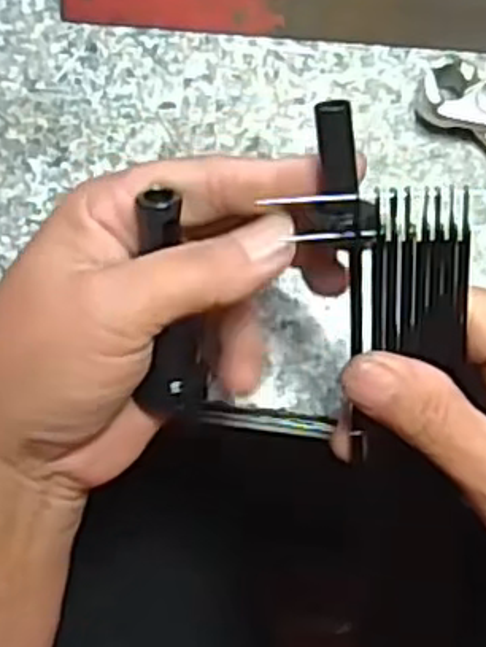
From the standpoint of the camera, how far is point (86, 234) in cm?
27.0

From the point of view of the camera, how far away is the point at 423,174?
1.184ft

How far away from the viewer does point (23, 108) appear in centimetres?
36.6

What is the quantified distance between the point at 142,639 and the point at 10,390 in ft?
0.752

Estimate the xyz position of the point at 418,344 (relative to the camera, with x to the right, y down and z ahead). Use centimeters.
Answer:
(5.0, 0.6, 27.6)

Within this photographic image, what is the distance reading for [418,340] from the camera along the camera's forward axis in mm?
276

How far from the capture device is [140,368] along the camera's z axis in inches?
10.33

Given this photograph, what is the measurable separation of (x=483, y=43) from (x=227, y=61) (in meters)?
0.102

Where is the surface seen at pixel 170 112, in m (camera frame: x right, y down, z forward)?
(-0.028, -0.082, 0.367)

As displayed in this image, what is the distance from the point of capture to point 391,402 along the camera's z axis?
275 millimetres

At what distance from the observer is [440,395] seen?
27.2cm

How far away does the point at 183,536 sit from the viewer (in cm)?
46.0

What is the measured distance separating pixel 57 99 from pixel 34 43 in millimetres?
27

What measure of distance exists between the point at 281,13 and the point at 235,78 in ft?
0.101

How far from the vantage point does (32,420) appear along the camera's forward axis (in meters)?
0.259

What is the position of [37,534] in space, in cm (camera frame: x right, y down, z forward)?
(-6.2, 6.3, 29.0)

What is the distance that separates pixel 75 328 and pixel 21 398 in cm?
2.5

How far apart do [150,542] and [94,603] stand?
37 millimetres
